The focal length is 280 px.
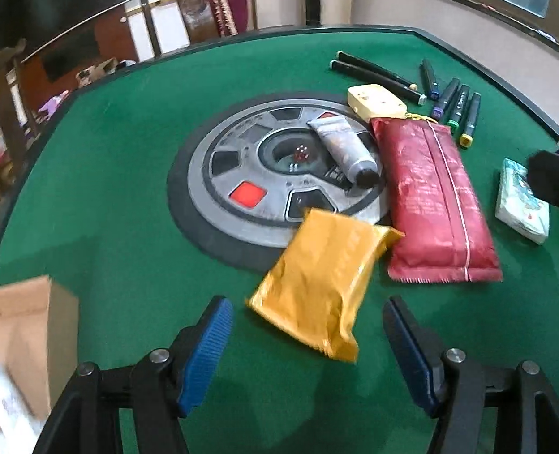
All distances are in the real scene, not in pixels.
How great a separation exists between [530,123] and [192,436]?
52.1 cm

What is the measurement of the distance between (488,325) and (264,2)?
2.279 metres

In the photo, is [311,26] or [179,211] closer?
[179,211]

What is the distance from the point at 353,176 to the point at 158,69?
45.5cm

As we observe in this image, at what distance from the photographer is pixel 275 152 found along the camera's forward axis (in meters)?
0.237

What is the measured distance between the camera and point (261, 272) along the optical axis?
17.3 cm

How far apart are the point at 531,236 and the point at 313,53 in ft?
1.327

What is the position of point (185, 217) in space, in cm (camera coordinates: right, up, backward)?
(-7.3, 0.7, -20.5)

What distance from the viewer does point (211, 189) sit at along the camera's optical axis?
0.717 feet

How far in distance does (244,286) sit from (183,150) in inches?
6.37

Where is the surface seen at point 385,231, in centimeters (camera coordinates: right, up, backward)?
(5.9, -0.2, -14.4)

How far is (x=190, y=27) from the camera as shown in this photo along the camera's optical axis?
81.8cm

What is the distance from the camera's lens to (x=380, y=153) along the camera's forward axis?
0.216 m

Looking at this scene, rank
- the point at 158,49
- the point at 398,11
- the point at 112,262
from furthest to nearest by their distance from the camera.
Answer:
the point at 398,11, the point at 158,49, the point at 112,262

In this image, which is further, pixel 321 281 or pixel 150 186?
pixel 150 186

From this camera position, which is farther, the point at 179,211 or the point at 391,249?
the point at 179,211

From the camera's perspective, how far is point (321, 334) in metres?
0.130

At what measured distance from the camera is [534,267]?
0.145m

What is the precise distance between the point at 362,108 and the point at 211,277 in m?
0.213

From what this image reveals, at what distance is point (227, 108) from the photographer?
0.294 metres

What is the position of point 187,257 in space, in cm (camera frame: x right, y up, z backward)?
(-6.4, -2.1, -18.4)

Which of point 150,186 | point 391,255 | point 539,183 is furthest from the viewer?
point 150,186

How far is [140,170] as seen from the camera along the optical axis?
0.812ft
